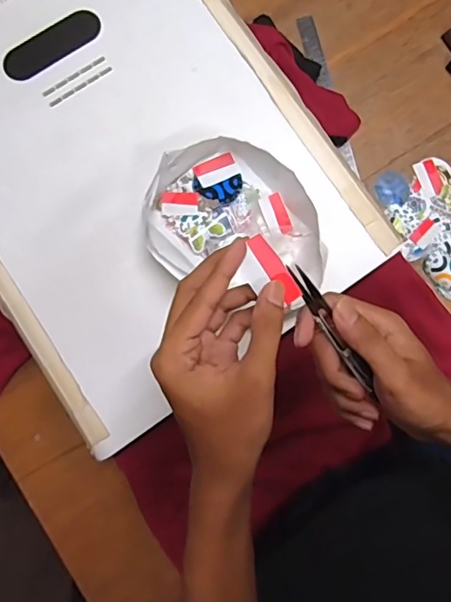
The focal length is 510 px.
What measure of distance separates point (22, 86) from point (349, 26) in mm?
492

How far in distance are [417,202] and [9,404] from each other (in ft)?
2.073

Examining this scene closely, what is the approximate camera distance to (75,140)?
56.1 centimetres

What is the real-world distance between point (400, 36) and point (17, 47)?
0.550 m

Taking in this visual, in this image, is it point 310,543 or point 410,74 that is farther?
point 410,74

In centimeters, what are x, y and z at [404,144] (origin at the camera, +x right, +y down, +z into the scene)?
(27.1, -23.7, 73.0)

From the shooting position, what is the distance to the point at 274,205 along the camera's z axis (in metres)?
0.542

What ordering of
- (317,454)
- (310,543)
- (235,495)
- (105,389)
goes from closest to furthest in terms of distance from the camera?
(235,495)
(310,543)
(105,389)
(317,454)

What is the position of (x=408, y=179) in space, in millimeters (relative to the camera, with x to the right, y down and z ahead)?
(269, -178, 715)

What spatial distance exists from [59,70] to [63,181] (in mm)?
135

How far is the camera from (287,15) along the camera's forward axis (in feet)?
2.406

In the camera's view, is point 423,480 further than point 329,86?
No

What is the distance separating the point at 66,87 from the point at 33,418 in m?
0.434

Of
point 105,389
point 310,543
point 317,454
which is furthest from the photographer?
point 317,454

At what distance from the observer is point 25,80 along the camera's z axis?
56.5 cm

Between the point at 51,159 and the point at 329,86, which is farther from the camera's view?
the point at 329,86

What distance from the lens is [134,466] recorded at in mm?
641

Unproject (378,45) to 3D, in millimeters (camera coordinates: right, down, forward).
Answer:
(237, -395, 726)

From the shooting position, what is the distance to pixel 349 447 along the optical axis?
69.2 centimetres

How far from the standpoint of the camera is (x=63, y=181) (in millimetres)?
556

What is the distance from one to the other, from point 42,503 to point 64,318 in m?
0.291

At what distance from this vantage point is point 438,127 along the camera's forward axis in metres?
0.715

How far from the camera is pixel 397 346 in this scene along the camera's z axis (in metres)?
0.356
